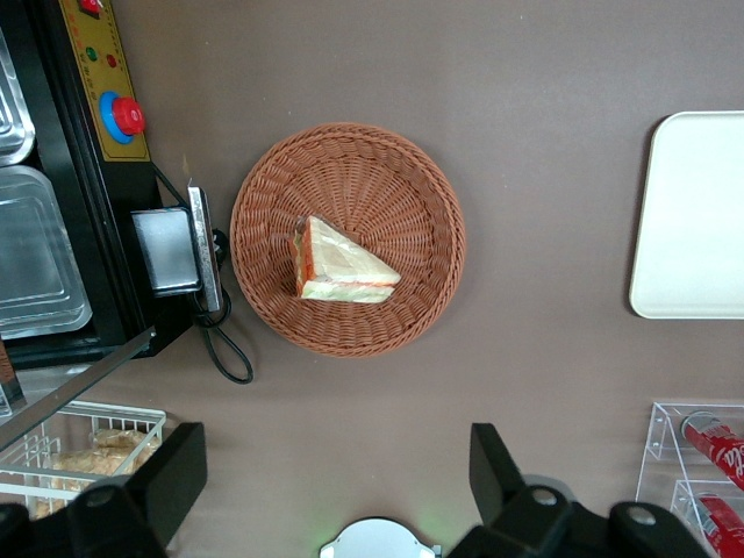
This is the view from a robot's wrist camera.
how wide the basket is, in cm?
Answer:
About 28.8 cm.
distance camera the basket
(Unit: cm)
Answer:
Close to 54.4 cm.
